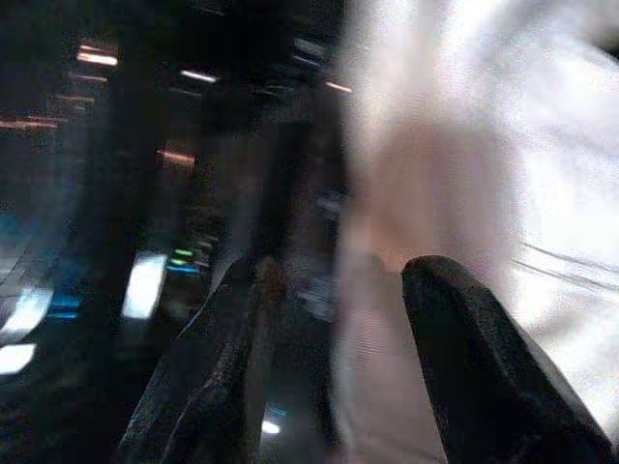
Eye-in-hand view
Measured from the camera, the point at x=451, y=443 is 2.9 in away.
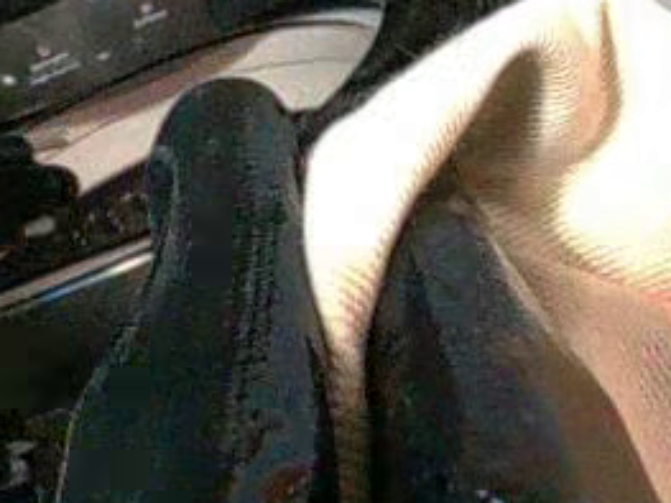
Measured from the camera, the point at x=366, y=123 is 3.4 in away.
